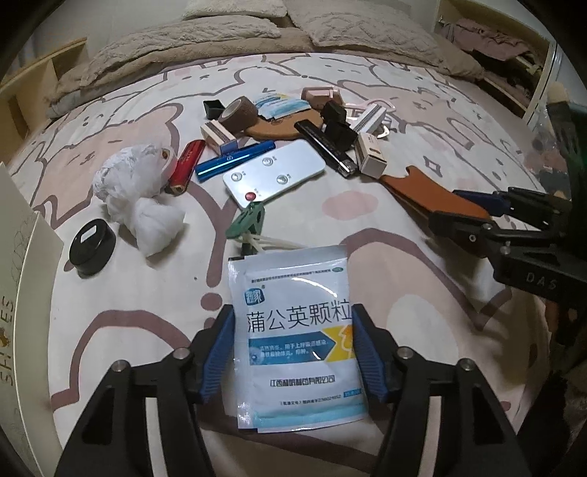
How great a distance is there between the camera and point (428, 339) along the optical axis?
0.116m

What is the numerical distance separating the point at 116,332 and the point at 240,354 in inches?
3.57

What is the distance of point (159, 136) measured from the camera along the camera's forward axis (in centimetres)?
24.2

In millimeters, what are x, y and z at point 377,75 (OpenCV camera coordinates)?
(222, -451, 414)

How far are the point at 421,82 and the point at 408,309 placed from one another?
2.339 feet

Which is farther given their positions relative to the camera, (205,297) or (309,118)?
(309,118)

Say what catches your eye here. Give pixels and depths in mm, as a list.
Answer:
- medicine sachet (295, 330): 108 mm

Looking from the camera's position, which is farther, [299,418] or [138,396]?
[299,418]

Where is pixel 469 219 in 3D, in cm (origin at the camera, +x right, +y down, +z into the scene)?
(11.9, -2.1, 11.5)

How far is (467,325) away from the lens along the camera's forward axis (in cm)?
11.9

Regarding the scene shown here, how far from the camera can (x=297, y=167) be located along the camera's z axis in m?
0.182

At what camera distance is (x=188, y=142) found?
227 millimetres

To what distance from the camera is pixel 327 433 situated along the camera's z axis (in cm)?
8.9

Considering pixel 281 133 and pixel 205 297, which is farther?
pixel 281 133

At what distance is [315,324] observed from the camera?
10.9 centimetres

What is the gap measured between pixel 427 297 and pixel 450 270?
1.41 inches

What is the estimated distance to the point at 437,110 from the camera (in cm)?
33.5

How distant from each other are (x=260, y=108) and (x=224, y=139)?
0.088 m
